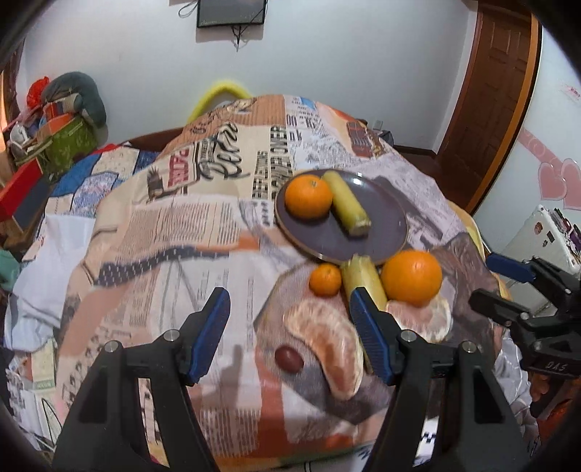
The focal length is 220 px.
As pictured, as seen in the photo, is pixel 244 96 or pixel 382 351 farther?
pixel 244 96

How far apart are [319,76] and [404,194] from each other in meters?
1.353

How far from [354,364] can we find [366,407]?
47 mm

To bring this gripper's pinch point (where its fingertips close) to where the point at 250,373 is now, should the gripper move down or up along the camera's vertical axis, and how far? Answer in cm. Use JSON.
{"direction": "down", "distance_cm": 8.2}

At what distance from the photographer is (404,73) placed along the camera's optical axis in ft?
4.287

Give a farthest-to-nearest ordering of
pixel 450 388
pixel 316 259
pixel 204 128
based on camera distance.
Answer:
1. pixel 204 128
2. pixel 316 259
3. pixel 450 388

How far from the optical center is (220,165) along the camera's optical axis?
40.1 cm

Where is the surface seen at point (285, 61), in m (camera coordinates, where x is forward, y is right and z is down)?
(1.137, -0.036, -1.124)

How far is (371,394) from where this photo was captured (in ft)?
0.497

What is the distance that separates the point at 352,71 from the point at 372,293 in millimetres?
1686

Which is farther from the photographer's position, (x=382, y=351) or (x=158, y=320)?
(x=158, y=320)

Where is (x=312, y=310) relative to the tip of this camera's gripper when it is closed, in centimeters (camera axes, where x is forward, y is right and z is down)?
(6.4, 2.0, 3.5)

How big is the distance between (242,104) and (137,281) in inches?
23.33

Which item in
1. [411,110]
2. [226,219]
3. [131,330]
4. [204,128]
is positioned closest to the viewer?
[131,330]

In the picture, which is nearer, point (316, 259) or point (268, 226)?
point (316, 259)

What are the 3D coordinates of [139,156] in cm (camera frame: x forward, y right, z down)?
(71.9, -62.0, -31.6)

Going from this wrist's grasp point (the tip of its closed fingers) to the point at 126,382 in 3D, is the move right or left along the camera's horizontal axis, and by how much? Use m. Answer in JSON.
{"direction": "left", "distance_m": 0.054}

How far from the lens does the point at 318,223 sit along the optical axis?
0.990 ft

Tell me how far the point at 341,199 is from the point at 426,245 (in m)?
0.150

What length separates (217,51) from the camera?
3.181ft

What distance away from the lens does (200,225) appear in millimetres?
269

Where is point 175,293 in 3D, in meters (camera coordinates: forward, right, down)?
(0.198, -0.116, 0.060)

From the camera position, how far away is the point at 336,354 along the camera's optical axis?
0.166 meters

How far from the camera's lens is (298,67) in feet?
3.905

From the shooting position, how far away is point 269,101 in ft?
1.980

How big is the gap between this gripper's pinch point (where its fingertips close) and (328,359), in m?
0.085

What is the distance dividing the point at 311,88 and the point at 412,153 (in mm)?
1312
